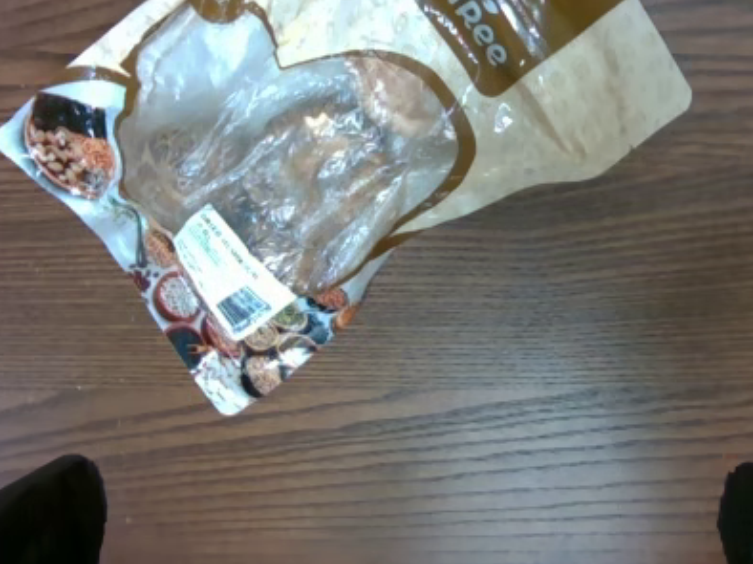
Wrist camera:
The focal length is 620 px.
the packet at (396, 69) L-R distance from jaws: Left by 1 cm
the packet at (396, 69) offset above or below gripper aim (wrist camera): Up by 4 cm
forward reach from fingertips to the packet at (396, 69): 14 cm
